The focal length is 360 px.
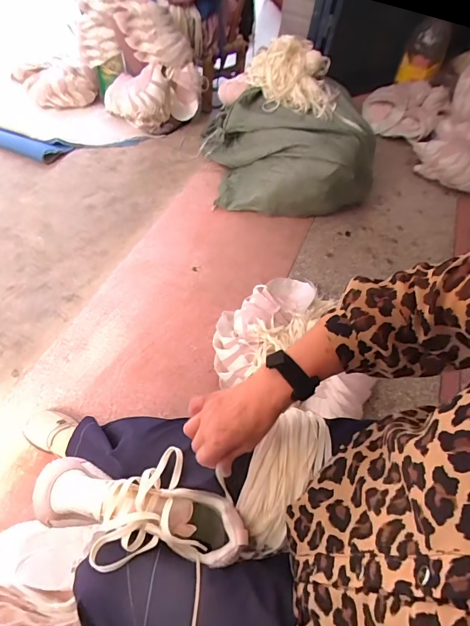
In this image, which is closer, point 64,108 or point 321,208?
point 321,208

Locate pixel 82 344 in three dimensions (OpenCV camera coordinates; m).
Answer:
(-0.421, 0.087, 1.004)

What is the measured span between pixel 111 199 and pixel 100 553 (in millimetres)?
1231

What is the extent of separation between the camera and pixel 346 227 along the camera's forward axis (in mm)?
1374

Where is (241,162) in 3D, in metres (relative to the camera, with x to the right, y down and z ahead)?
(0.025, -0.578, 1.399)

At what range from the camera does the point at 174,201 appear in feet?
4.522

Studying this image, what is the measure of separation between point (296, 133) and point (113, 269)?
783 mm

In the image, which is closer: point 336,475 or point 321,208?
point 336,475

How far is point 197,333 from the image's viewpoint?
106.4cm

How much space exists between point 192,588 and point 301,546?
0.416 ft

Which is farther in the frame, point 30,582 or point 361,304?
point 30,582

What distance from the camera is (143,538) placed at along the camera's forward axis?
1.325 feet

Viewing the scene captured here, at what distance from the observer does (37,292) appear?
1095mm

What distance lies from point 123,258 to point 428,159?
139.4cm

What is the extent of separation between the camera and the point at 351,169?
120.3 centimetres

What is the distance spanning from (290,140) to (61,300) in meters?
0.909

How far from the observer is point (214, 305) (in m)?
1.134

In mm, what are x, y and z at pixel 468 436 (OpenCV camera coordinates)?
(149, 79, 233)

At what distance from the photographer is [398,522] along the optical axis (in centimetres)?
27.7

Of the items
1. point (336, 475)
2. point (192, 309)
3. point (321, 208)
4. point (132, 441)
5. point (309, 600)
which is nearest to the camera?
point (309, 600)

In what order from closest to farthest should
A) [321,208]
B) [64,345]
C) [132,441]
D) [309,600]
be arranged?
[309,600], [132,441], [64,345], [321,208]

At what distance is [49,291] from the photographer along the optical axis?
3.611 ft
